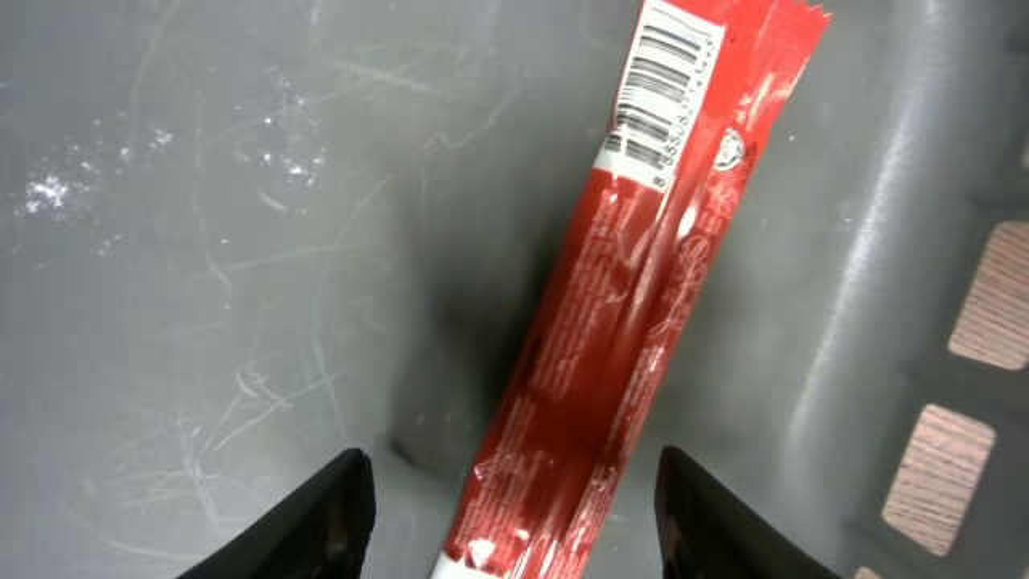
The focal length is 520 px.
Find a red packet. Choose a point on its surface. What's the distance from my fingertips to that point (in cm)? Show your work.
Where the fingertips would meet: pixel (509, 475), depth ≈ 9.5 cm
Red packet: pixel (549, 467), depth ≈ 10.2 cm
Forward = object depth - fingertip depth = 10.2 - 9.5 = 0.7 cm
Right of the fingertips ≈ 0.8 cm
Down from the fingertips ≈ 0.1 cm
Distance = √(forward² + right² + down²) = √(0.7² + 0.8² + 0.1²) = 1.1 cm
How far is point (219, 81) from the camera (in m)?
0.10
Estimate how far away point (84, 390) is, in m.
0.10
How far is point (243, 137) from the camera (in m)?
0.10
